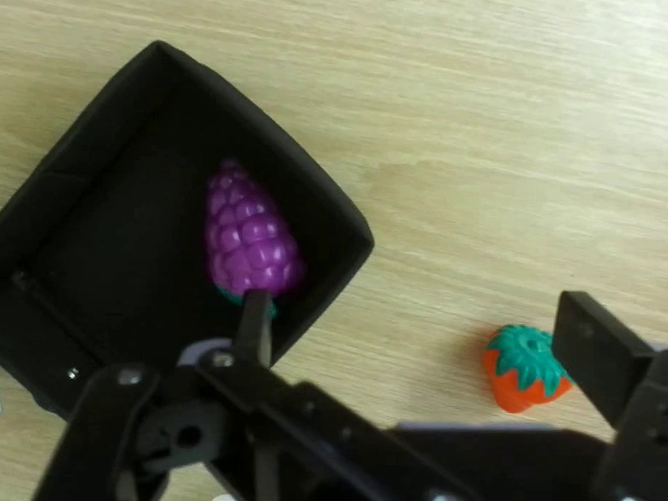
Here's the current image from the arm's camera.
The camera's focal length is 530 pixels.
Operator: An arm moving in from the image's right side grabs the first object it reaches horizontally. Which is it, the grape @ (254, 235) or the strawberry @ (521, 369)?
Robot: the strawberry
Operator: Scanning the photo from the right edge inward, does the strawberry @ (521, 369) show up earlier than the grape @ (254, 235)?
Robot: yes
